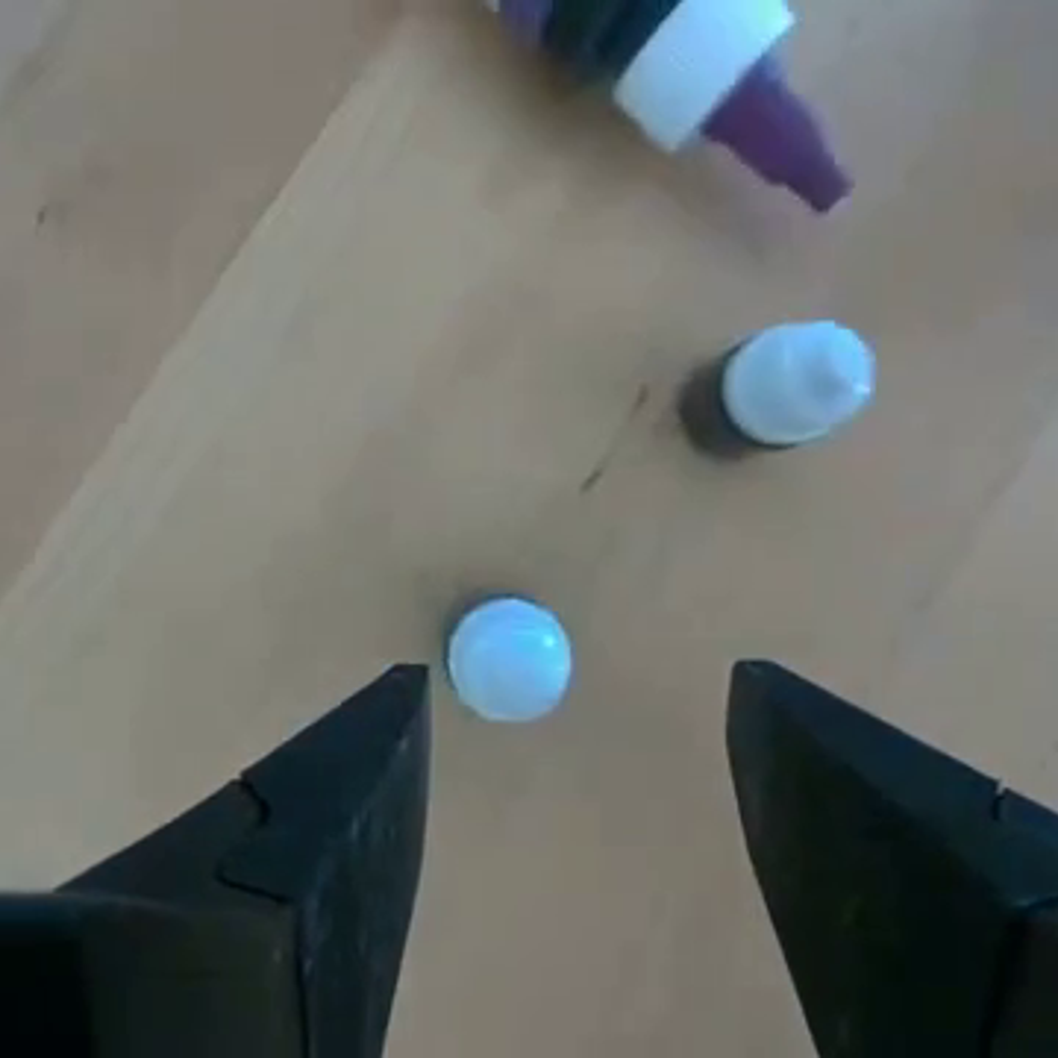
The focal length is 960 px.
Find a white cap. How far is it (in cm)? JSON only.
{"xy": [506, 650], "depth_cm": 13.7}
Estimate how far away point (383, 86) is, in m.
0.17
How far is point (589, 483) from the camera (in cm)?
17.2
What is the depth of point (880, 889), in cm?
7.2
